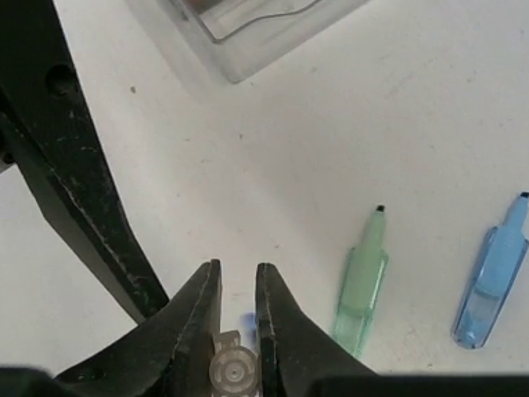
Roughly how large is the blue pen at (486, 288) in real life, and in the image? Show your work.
Actual span ≈ 11.7 cm
Edges: (462, 346), (528, 194)
Apparent span = √((528 - 462)² + (346 - 194)²) = 166 px
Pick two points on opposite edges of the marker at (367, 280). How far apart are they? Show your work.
Actual span ≈ 2.6 cm
Edges: (345, 274), (381, 284)
Apparent span = √((381 - 345)² + (284 - 274)²) = 37 px
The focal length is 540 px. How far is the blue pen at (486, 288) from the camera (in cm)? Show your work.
Distance = focal length · actual span / apparent span = 540 · 11.7 / 166 = 38.1 cm
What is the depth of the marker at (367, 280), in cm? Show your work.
Distance = focal length · actual span / apparent span = 540 · 2.6 / 37 = 37.9 cm
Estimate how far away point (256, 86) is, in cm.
44.3
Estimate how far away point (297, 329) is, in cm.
9.7
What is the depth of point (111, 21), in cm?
48.5
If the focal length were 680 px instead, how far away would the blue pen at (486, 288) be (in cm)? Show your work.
Distance = focal length · actual span / apparent span = 680 · 11.7 / 166 = 47.9 cm
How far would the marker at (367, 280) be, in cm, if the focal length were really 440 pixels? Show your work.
Distance = focal length · actual span / apparent span = 440 · 2.6 / 37 = 30.9 cm
